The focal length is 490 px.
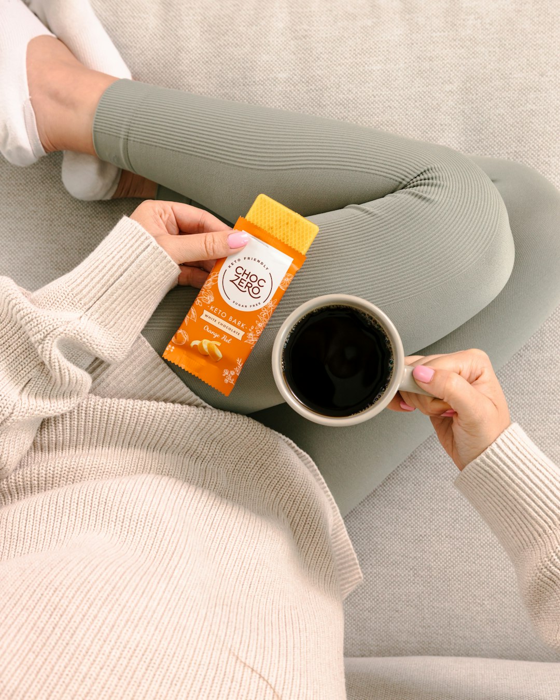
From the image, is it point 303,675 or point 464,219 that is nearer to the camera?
point 303,675

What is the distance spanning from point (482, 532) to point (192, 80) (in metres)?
1.01

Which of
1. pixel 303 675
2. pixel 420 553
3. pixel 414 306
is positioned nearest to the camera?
pixel 303 675

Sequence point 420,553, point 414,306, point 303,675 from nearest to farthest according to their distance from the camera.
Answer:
point 303,675 < point 414,306 < point 420,553

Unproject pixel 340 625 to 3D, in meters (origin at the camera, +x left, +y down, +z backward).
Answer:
(-0.07, 0.33, -0.59)

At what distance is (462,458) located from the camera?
0.58 m

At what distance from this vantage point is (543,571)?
528 millimetres

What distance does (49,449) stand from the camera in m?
0.62

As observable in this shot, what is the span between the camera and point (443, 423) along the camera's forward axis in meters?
0.60

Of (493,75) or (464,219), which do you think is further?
(493,75)

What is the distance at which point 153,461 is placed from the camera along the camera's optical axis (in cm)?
62

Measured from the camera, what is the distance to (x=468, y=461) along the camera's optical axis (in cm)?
58

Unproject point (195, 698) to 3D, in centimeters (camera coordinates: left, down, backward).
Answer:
(7, 28, -39)

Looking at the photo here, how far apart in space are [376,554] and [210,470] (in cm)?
45

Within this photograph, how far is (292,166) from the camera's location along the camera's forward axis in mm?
686

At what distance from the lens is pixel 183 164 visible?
71cm

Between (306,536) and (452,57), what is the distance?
916 millimetres

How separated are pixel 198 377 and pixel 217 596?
0.88 ft

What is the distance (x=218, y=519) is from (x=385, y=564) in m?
0.47

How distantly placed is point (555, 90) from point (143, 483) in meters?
1.02

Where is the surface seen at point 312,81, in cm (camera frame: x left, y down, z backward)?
(-6, -52, -95)

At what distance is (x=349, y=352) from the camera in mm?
558

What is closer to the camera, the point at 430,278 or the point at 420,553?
the point at 430,278
